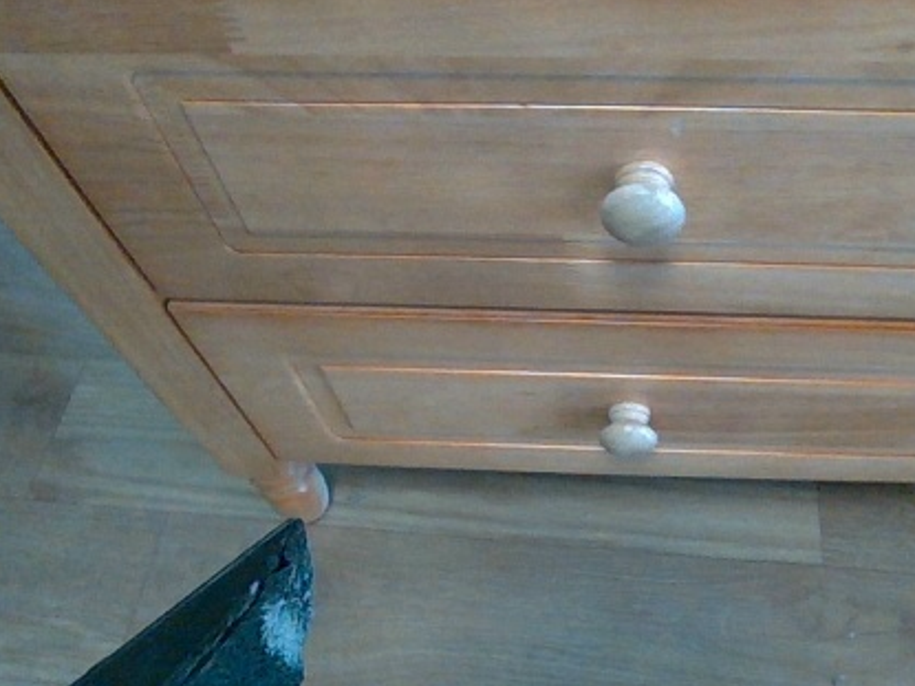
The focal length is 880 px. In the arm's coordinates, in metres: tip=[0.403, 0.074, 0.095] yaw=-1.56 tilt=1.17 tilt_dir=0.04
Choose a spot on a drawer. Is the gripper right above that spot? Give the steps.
Drawer: pixel (428, 170)
Spot straight below the gripper: below the image
Error right in the image ≈ -0.063 m
Error up in the image ≈ 0.166 m
Image right, in the arm's axes = (cos(yaw), sin(yaw)) = (cos(-1.56), sin(-1.56)) = (0.011, -1.000)
Image up, in the arm's axes = (-sin(yaw), cos(yaw)) = (1.000, 0.011)
Move = error right × image right + error up × image up = -0.063 × (0.011, -1.000) + 0.166 × (1.000, 0.011) = (0.165, 0.065) m
Goal = tip + move = (0.403, 0.074) + (0.165, 0.065) = (0.568, 0.139) m
Length of the move = √(0.165² + 0.065²) = 0.177 m
Lined up (within 0.02 m)? 0.177 ≥ 0.02, so no
